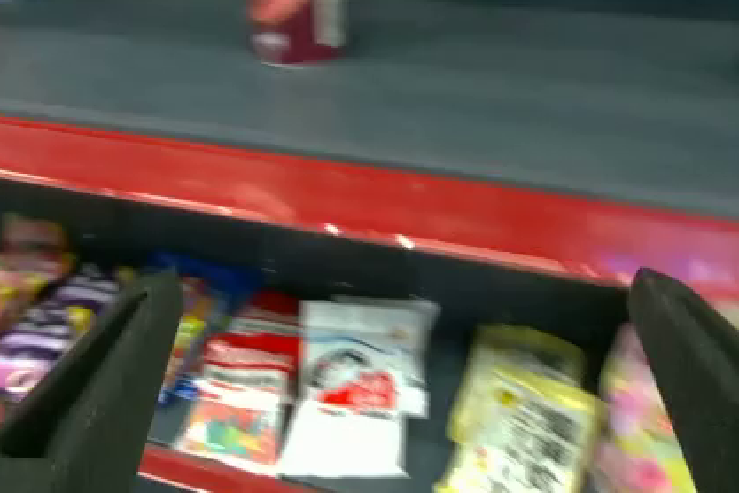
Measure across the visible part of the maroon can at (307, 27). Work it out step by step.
Real span ≈ 6.5 cm
Edges: (254, 27), (344, 27)
Span in the image = 344 - 254 = 90 px
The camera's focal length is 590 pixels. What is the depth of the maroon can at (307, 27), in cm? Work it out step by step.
Depth = focal length × real span / span in the image = 590 × 6.5 / 90 = 42.6 cm
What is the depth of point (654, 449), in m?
0.563
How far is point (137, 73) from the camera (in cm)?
43.6
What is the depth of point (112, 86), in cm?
41.9
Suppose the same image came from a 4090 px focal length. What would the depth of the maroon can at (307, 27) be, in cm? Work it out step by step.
Depth = focal length × real span / span in the image = 4090 × 6.5 / 90 = 295.4 cm
